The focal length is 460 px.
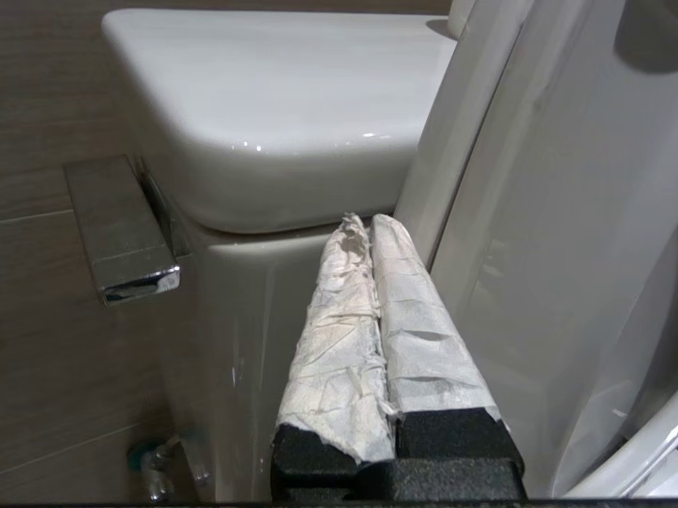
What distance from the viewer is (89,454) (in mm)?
545

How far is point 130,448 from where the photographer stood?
57.7 centimetres

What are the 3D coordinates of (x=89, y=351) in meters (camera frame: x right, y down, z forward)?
(-0.257, 0.101, 0.460)

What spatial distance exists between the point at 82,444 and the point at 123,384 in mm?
104

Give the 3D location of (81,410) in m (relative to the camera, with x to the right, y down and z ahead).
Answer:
(-0.290, 0.176, 0.500)

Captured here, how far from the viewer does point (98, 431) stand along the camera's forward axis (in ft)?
1.744

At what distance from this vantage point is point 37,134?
0.326m

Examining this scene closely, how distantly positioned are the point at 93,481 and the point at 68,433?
116 mm

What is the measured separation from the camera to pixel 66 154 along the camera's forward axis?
0.345 m

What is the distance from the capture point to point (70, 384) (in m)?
0.471

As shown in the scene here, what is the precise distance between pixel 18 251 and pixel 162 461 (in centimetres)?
35.1

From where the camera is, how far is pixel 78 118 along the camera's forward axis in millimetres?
335

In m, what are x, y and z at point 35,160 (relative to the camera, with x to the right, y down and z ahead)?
(-0.228, -0.070, 0.335)

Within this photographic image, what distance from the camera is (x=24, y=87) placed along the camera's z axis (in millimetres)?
306

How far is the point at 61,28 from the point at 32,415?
388mm

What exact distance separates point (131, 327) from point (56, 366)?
80 millimetres

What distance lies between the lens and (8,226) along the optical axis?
1.148 ft

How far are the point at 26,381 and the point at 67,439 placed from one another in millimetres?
115
